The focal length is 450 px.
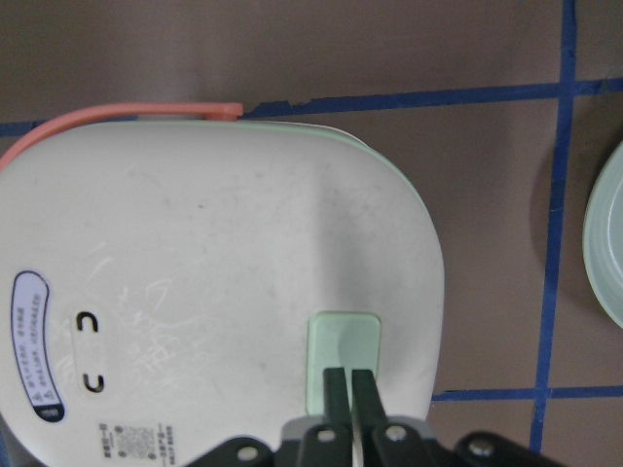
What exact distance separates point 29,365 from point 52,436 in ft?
0.106

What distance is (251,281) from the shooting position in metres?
0.155

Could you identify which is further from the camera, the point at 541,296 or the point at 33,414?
the point at 541,296

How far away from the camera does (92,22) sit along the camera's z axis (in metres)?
0.308

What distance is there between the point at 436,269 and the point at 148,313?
0.104 metres

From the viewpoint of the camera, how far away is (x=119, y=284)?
0.515ft

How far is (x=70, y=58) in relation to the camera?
31.5cm

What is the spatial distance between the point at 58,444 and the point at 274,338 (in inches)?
3.99

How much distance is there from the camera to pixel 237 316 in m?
0.158

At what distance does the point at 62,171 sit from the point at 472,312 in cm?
29.8

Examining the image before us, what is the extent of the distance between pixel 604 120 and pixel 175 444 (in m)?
0.326

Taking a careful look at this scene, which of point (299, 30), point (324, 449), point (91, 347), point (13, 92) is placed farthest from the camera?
point (13, 92)

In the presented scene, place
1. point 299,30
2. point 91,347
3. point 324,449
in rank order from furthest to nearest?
point 299,30, point 91,347, point 324,449

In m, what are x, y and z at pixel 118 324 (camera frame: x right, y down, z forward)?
(-0.071, 0.034, 0.161)

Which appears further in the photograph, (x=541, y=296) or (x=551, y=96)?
(x=541, y=296)

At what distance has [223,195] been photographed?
0.150m

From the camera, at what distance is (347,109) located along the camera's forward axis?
0.314 metres

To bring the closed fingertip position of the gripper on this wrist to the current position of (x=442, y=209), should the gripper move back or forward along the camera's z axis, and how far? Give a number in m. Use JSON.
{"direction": "forward", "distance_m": 0.170}

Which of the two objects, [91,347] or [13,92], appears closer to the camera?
[91,347]

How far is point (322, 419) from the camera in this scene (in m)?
0.131

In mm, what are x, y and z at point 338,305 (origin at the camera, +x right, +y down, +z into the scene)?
(7, 26, 157)

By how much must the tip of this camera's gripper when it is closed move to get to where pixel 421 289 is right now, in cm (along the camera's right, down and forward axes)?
(2.6, -3.9, 0.0)

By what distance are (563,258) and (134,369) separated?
303 millimetres

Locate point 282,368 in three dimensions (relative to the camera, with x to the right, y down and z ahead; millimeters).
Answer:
(-13, 50, 163)

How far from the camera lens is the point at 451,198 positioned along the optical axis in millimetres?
327

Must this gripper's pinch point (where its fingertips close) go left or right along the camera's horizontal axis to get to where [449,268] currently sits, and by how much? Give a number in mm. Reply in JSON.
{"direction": "right", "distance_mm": 89}

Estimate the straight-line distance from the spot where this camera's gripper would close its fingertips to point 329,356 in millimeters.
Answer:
16
